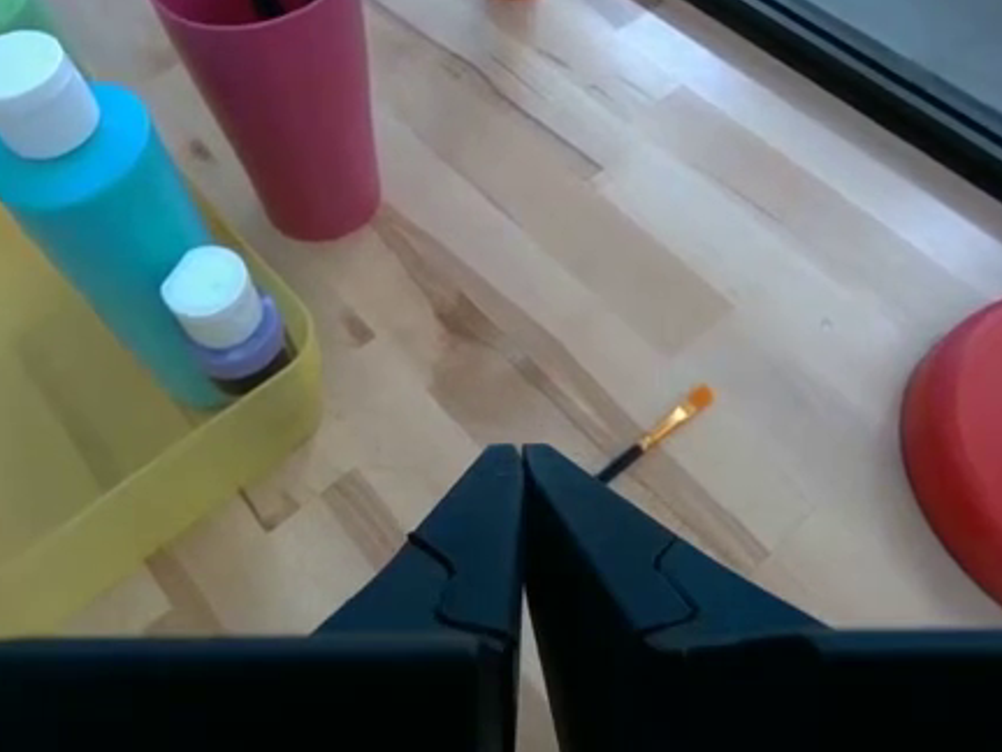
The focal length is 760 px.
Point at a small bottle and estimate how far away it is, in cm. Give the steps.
Position in the image: (226, 314)
Edge pixels: (190, 338), (264, 295)
Span in pixels = √((264 - 190)² + (338 - 295)²) = 86 px
Physical span ≈ 2.6 cm
Distance = focal length × physical span / span in pixels = 760 × 2.6 / 86 = 23.0 cm
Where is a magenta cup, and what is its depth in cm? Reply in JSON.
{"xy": [277, 68], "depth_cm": 27.0}
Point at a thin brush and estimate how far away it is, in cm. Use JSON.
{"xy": [701, 398], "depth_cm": 31.7}
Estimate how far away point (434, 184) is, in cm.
38.1
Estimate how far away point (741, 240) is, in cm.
35.5
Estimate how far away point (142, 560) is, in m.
0.29
